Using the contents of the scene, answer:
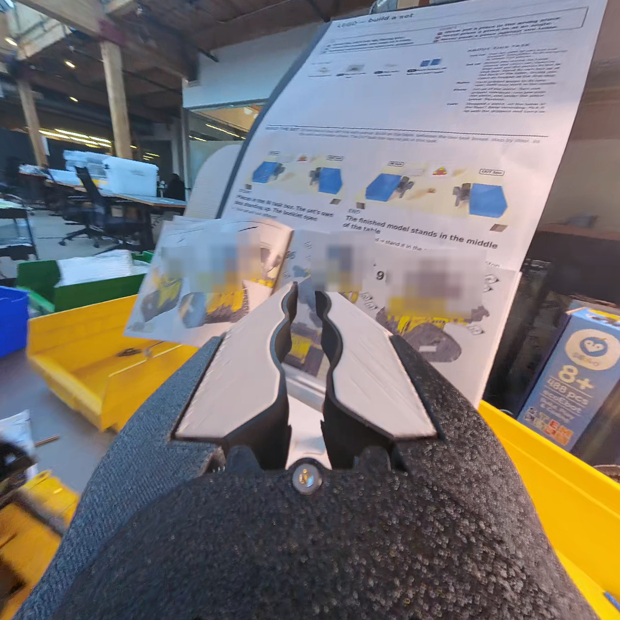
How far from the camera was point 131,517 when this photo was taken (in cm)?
4.9

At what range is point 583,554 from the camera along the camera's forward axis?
25.6cm

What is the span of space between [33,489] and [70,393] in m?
0.199

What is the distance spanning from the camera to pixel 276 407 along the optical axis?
0.230ft

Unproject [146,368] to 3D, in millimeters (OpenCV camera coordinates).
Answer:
(-207, 75, 329)

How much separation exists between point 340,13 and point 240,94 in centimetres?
191.7

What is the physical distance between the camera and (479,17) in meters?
0.256

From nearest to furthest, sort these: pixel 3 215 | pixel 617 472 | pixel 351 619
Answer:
1. pixel 351 619
2. pixel 617 472
3. pixel 3 215

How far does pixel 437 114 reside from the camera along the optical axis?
0.740 ft

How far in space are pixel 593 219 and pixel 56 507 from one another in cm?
177.5

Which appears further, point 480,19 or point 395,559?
point 480,19

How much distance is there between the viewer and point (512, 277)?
179 mm

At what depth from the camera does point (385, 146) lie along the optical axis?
235 mm

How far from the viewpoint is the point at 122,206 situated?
313.2cm

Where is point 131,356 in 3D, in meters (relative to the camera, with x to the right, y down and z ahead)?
(-0.332, 0.087, 0.482)

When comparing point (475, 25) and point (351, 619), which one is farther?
point (475, 25)

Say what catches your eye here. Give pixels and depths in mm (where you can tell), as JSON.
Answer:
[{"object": "blue box", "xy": [577, 379], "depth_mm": 305}, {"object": "open instruction booklet", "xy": [208, 285]}, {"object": "large printed sheet", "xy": [419, 117], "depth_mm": 231}]

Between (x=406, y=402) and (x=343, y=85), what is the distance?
33.9 centimetres
